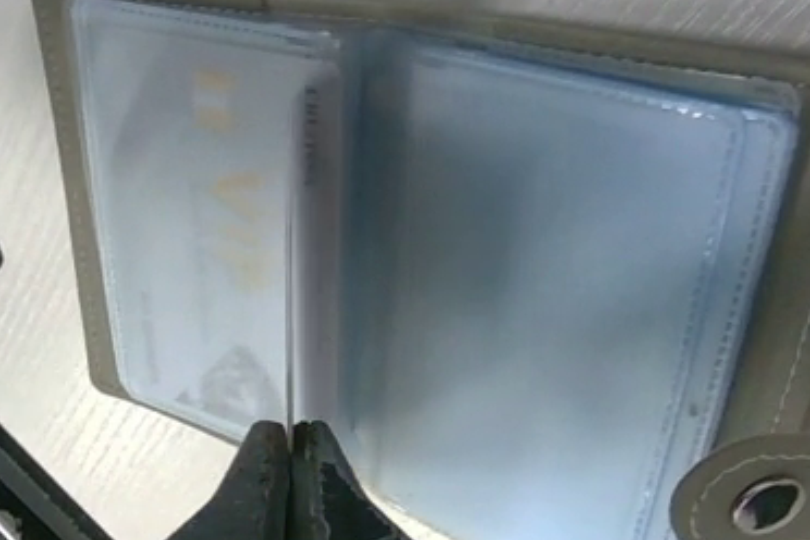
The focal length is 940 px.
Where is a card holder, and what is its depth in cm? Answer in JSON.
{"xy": [551, 203], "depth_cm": 14.9}
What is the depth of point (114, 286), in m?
0.213
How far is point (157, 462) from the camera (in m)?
0.255
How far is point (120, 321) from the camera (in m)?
0.218
